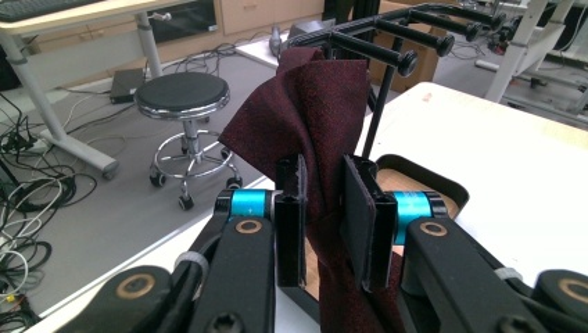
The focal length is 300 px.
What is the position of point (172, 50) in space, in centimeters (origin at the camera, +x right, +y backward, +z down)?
(-93.7, -230.9, -89.4)

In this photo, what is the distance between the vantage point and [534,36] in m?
1.772

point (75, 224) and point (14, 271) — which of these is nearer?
point (14, 271)

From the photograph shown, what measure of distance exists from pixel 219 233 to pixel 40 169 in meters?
1.622

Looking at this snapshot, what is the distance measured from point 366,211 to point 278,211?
0.075 feet

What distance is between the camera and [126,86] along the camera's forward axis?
187.5 centimetres

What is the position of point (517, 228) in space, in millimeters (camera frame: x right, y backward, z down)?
(230, -307, 63)

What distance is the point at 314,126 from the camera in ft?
0.313

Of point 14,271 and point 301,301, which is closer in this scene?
point 301,301

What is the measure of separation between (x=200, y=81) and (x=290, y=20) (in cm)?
228.7

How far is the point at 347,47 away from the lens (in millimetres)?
164

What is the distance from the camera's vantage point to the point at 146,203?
1.173 metres

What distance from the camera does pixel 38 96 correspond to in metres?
1.239

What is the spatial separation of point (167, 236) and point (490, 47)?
3.109m

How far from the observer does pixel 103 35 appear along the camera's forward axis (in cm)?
141.7

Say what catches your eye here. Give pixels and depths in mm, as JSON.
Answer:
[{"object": "rack", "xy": [409, 35], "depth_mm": 177}, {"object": "dark red cloth", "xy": [312, 118], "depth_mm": 95}]

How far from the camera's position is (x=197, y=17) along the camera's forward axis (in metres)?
2.377
